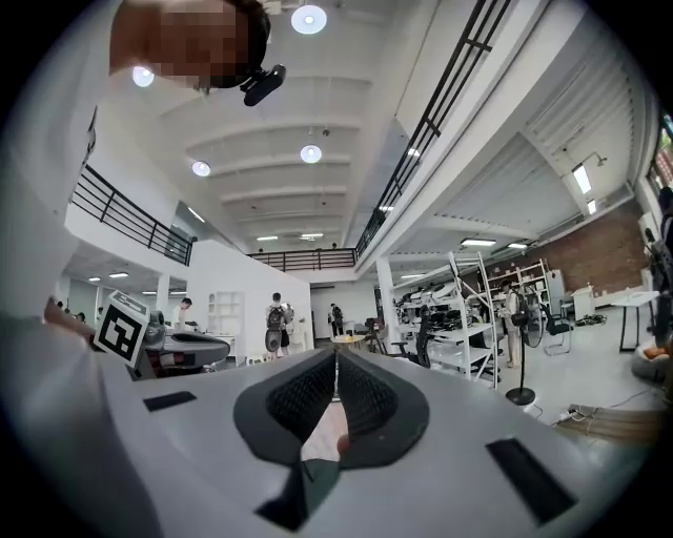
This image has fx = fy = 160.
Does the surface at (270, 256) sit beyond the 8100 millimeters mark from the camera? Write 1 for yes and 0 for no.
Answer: 0
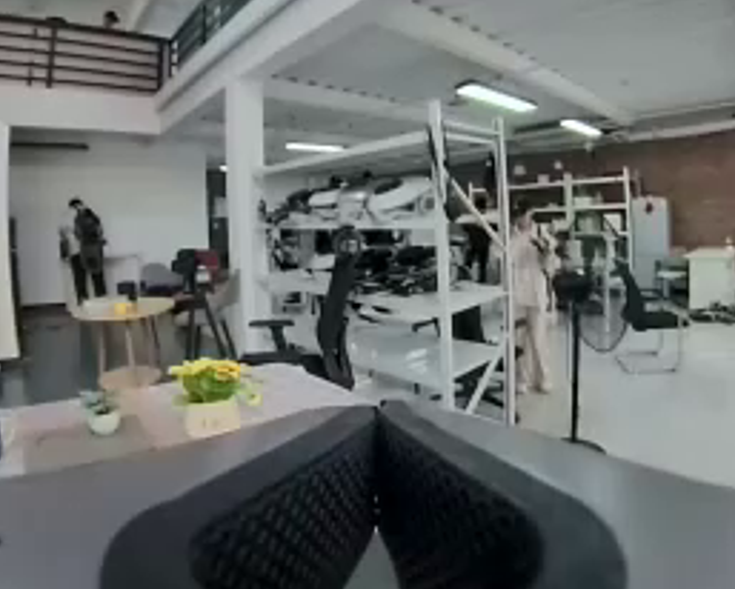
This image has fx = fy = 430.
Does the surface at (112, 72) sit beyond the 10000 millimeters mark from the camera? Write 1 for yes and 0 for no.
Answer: 0
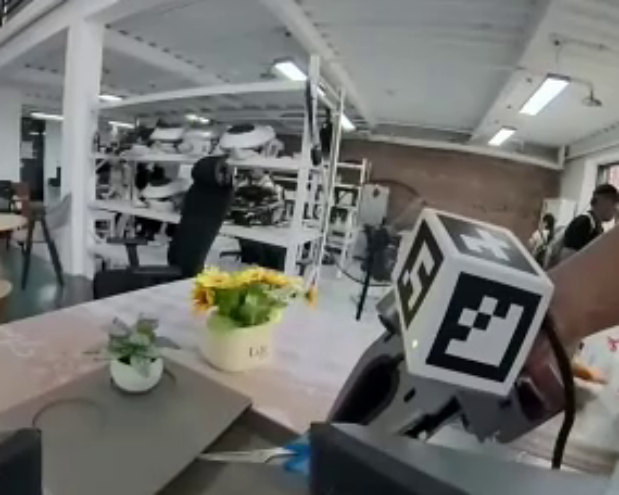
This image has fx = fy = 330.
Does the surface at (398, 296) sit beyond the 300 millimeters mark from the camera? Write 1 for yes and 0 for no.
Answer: 0
